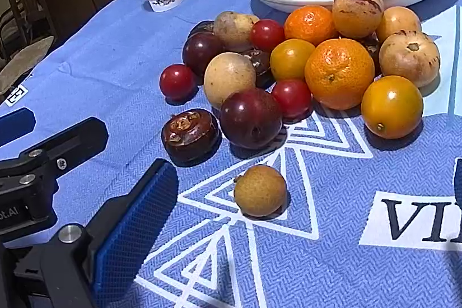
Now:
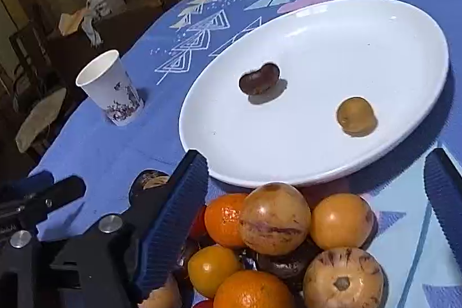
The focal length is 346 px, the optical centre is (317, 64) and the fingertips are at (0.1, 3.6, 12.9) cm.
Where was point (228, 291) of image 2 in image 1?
[324, 48]
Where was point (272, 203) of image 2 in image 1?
out of view
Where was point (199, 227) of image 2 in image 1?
[274, 38]
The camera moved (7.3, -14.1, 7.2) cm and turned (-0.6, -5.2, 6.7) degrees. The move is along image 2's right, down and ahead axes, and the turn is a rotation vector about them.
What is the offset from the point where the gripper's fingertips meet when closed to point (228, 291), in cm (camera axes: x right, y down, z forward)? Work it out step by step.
In image 1: (324, 48)
Lens distortion: too large to triangulate
Estimated depth ≈ 15.6 cm
Right of the camera ≈ -4.9 cm
Down from the camera ≈ 12.5 cm
Offset = (right, down, depth) − fingertips = (-4.9, 12.5, 15.6) − (0.1, 3.6, 12.9) = (-5.0, 8.9, 2.7) cm
Between the fingers? no
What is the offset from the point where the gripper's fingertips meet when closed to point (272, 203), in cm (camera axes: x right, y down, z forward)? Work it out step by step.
In image 1: out of view, so can't triangulate
Estimated depth ≈ 17.4 cm
Right of the camera ≈ -2.4 cm
Down from the camera ≈ 7.5 cm
Offset = (right, down, depth) − fingertips = (-2.4, 7.5, 17.4) − (0.1, 3.6, 12.9) = (-2.5, 3.9, 4.5) cm
Between the fingers? no
